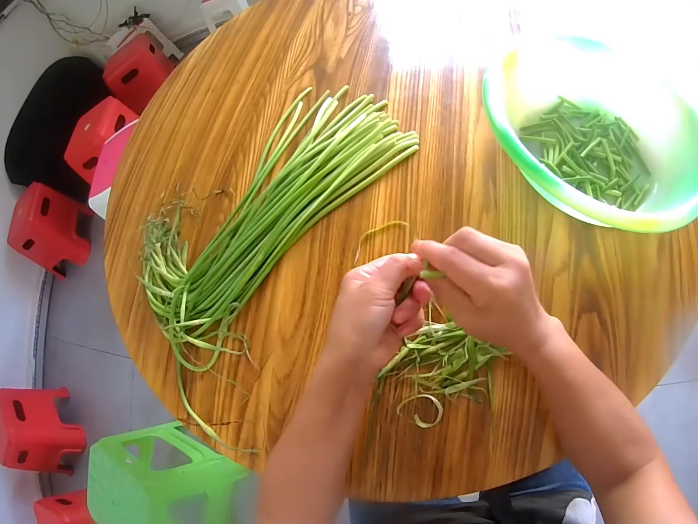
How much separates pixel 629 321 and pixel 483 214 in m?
0.210

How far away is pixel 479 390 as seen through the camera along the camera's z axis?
0.320 m

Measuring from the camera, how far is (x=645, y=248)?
0.318 meters

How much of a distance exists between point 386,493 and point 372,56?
610 mm

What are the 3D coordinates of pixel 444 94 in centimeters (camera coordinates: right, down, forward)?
(12.8, -24.1, 45.9)

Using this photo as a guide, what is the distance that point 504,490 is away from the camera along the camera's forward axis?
0.412 meters

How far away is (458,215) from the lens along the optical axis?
39.1 cm

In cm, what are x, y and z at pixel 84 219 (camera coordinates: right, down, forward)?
(-117.1, -20.3, 125.4)

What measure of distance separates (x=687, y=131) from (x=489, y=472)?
18.44 inches

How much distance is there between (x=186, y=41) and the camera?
193.5 centimetres

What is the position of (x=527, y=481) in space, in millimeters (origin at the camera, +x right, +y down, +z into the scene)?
(257, 329, 413)

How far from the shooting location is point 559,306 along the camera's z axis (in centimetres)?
32.9

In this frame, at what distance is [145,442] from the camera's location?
908 millimetres

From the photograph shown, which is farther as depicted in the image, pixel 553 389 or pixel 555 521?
pixel 555 521

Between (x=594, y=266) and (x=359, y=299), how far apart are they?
0.268 metres

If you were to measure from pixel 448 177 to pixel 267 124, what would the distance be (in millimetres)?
291

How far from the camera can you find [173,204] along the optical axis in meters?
0.516

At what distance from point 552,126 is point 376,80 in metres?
0.266

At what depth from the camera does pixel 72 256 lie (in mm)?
1289
